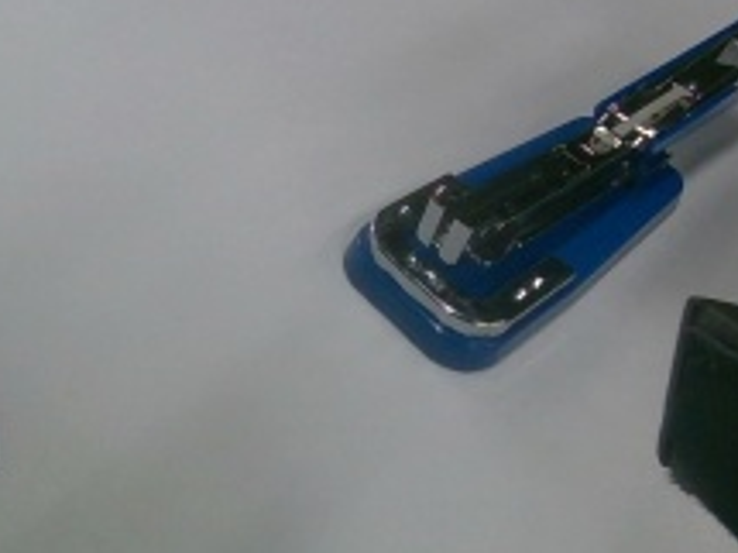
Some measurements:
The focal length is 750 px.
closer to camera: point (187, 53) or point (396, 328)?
point (396, 328)
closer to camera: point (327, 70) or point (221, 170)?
point (221, 170)
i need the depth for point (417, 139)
293 mm
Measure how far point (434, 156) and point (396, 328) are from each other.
86 mm
